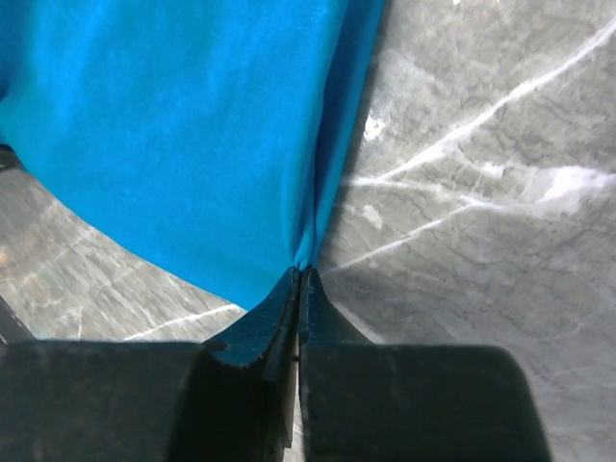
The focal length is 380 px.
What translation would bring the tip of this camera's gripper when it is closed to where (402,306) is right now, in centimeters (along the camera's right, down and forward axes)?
(3.7, 1.0, -1.2)

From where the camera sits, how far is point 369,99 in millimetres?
115

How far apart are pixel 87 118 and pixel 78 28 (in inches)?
1.60

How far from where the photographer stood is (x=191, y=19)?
5.25 inches

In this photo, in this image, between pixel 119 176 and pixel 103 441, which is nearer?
pixel 103 441

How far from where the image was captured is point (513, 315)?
0.117 m

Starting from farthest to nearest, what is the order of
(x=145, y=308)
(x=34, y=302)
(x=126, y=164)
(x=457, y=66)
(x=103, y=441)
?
(x=34, y=302) → (x=145, y=308) → (x=126, y=164) → (x=457, y=66) → (x=103, y=441)

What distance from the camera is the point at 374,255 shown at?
0.442ft

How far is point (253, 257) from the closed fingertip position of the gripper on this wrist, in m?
0.024

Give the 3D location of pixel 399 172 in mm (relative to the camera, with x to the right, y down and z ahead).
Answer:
(26, -18, 118)

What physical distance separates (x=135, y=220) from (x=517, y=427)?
7.80 inches

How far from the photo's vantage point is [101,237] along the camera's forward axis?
23.4cm

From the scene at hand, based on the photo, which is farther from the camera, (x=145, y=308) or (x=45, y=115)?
(x=145, y=308)

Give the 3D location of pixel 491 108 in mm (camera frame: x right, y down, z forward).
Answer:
(46, -32, 99)

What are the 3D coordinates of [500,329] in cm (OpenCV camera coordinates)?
(5.9, 3.2, 12.1)

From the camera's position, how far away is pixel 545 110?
3.65 inches

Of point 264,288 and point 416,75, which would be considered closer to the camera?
point 416,75

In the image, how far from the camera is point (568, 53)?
0.086 metres

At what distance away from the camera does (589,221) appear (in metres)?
0.097

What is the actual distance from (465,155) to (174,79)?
0.114m

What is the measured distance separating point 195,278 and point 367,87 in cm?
12.2

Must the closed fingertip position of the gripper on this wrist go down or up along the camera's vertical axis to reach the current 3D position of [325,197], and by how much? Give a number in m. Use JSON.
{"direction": "up", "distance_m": 0.029}

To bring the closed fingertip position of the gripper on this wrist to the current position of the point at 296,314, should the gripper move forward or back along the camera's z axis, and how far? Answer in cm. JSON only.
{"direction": "back", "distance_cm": 4.7}

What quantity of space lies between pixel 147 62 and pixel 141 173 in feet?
0.169

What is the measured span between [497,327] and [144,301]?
20.2 centimetres

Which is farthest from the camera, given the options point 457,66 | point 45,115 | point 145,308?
point 145,308

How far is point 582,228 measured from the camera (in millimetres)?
98
